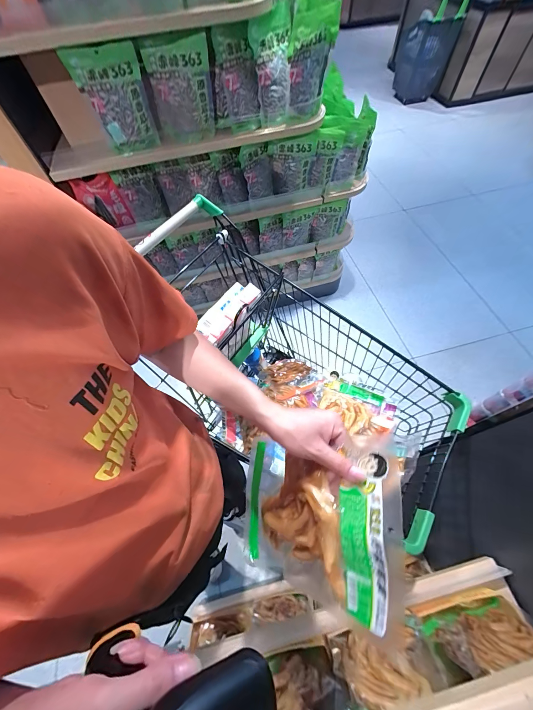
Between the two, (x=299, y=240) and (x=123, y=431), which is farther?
(x=299, y=240)

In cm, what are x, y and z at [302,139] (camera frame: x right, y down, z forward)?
(13.1, -77.9, 98.8)

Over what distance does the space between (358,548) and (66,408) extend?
30.6 cm

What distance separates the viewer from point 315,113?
0.953 metres

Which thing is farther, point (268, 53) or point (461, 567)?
point (268, 53)

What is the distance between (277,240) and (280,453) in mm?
969

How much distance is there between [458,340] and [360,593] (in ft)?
5.256

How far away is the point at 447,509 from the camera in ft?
2.467

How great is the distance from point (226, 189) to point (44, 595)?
1174 mm

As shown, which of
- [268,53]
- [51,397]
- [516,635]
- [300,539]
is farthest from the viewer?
[268,53]

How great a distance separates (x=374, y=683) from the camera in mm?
434

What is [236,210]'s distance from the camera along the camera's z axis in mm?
1124

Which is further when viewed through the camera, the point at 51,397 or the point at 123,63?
the point at 123,63

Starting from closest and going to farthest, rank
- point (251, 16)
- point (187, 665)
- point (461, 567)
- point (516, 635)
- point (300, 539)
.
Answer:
point (187, 665)
point (300, 539)
point (516, 635)
point (461, 567)
point (251, 16)

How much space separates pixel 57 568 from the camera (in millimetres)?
217

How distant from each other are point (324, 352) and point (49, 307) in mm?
764

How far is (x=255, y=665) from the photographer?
20.2 cm

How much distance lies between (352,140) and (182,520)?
132.3cm

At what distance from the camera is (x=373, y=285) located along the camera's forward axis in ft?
5.665

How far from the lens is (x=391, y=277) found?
173.0cm

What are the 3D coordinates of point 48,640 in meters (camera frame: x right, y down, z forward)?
(-0.201, 0.262, 0.251)

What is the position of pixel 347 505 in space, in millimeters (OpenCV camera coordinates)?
(93, 173, 315)

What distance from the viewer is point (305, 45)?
32.12 inches
